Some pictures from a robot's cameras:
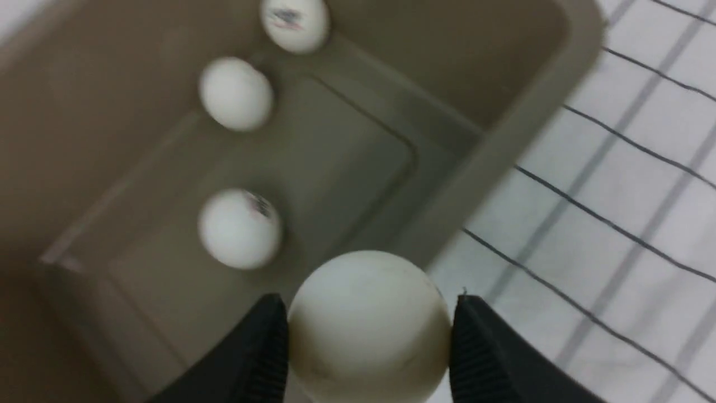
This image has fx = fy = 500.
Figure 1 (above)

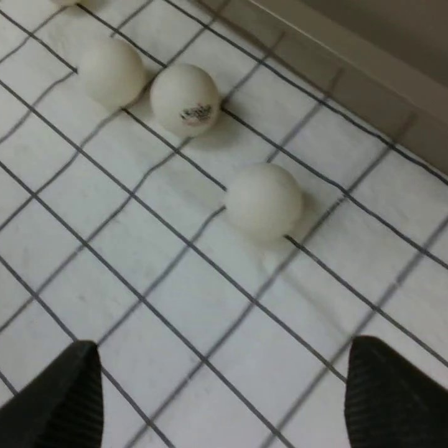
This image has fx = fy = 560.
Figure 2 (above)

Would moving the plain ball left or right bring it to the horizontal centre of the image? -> right
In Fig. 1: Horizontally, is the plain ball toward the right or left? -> left
